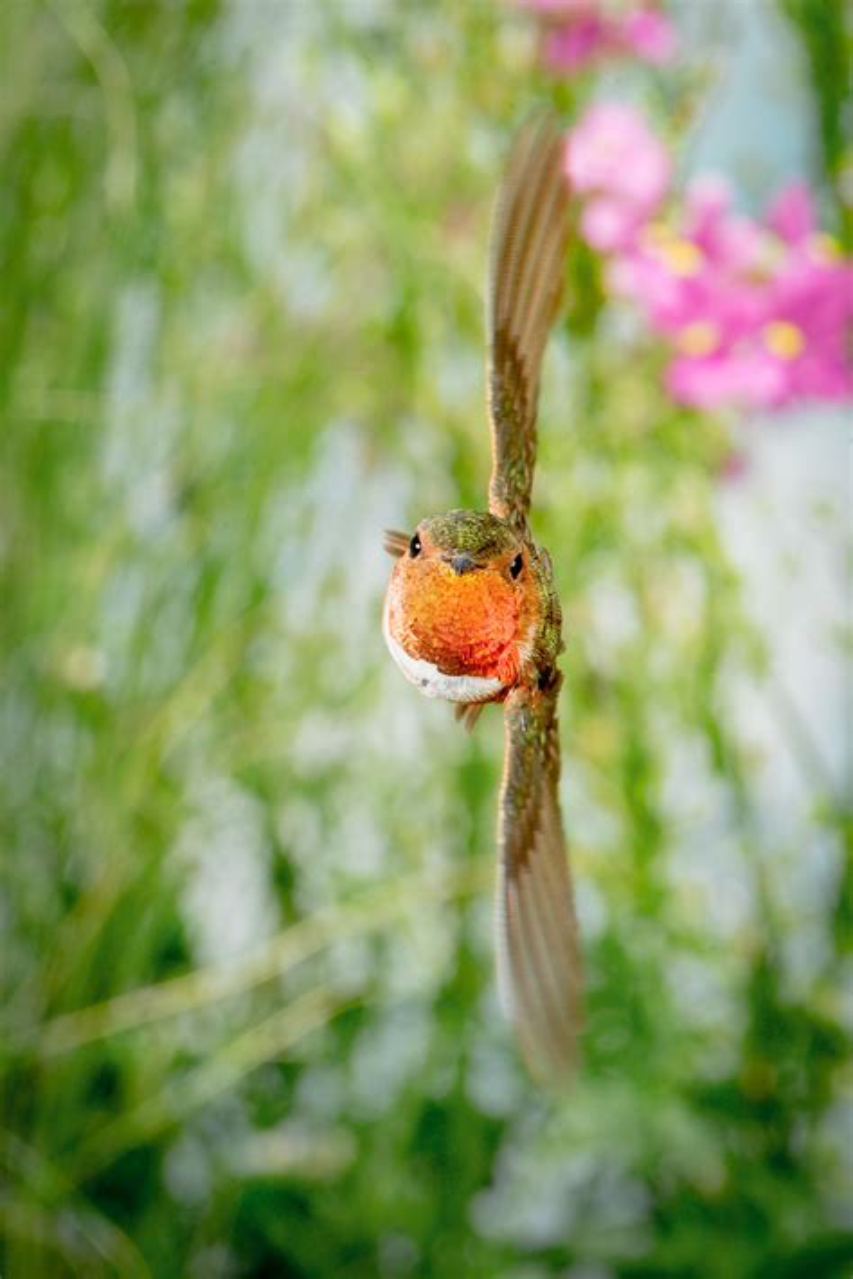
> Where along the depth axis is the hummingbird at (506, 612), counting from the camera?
Estimated at 10.8 inches.
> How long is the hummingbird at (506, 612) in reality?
It's 4.3 inches long.
